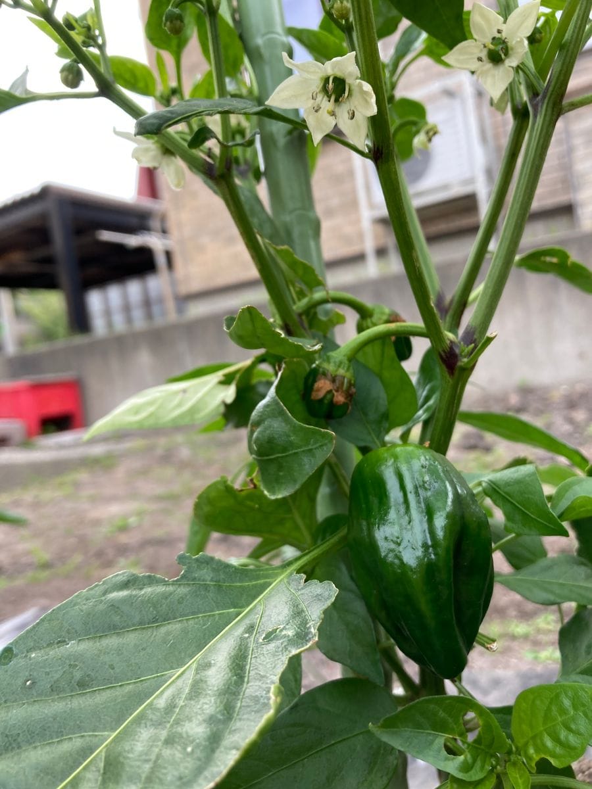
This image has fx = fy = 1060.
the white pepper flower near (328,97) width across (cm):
3
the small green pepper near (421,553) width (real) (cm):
4
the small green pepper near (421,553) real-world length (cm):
7
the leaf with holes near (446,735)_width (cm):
2
